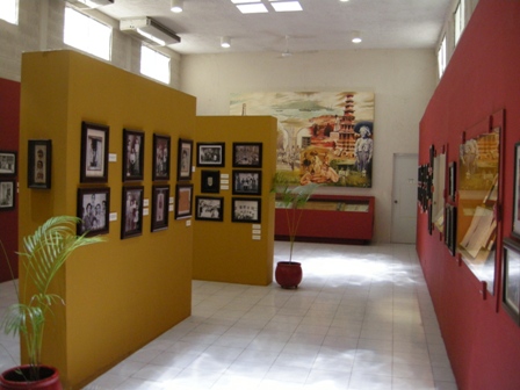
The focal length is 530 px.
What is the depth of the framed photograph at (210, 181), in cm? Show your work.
Edge pixels: (210, 170), (210, 193)
Actual size ≈ 33.0 cm
Size in the image = 193 - 170 = 23 px
Depth = focal length * actual size / size in the image = 530 * 33.0 / 23 = 760.4 cm
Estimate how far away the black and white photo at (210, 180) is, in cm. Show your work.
Edge pixels: (210, 170), (210, 193)
Actual size ≈ 33.0 cm
Size in the image = 193 - 170 = 23 px
Depth = focal length * actual size / size in the image = 530 * 33.0 / 23 = 760.4 cm
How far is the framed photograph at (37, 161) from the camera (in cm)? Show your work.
Edge pixels: (39, 139), (39, 188)
Actual size ≈ 34.6 cm
Size in the image = 188 - 139 = 49 px
Depth = focal length * actual size / size in the image = 530 * 34.6 / 49 = 374.2 cm
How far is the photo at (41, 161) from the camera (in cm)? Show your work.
Edge pixels: (40, 139), (39, 188)
Actual size ≈ 34.4 cm
Size in the image = sqrt((40 - 39)^2 + (188 - 139)^2) = 49 px
Depth = focal length * actual size / size in the image = 530 * 34.4 / 49 = 372.1 cm
